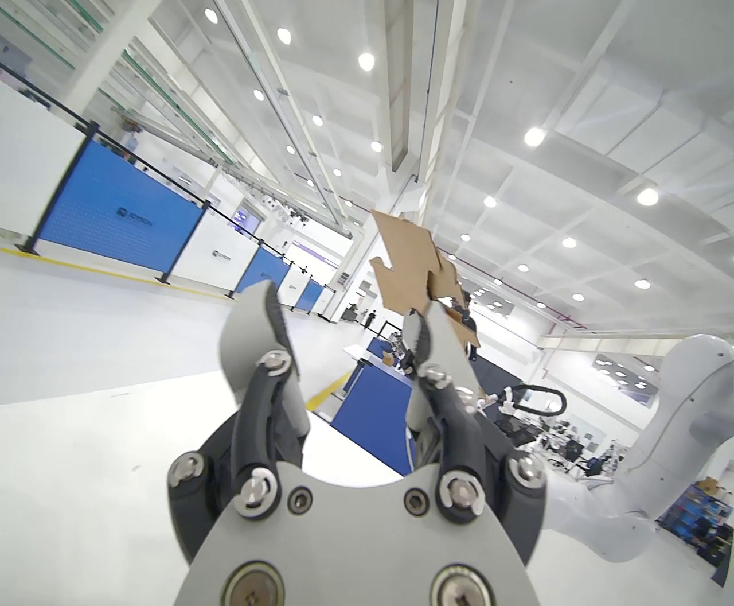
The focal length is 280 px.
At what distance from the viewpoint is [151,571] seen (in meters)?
0.22

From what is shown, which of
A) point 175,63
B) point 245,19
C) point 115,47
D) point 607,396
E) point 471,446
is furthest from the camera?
point 607,396

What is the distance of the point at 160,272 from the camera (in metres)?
3.44

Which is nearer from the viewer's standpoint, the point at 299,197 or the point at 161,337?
the point at 161,337

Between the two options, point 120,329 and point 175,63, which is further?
point 175,63

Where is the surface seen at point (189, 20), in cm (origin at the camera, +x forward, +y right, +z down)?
(377.6, -257.5, -443.5)

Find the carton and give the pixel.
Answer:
(413, 277)

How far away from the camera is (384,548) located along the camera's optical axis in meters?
0.05

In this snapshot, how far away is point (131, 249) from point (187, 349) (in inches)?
60.09

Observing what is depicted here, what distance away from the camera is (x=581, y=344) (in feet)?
19.80

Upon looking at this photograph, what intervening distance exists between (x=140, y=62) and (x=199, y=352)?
4801mm

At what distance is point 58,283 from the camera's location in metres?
1.87

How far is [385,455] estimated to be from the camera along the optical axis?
117.7cm

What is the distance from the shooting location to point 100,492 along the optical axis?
26.1cm

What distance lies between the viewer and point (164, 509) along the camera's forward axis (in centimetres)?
28.5

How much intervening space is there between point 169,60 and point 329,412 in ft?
19.05

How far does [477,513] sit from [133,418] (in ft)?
1.59

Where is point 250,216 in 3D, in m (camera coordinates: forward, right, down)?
(5.973, -2.356, -2.063)
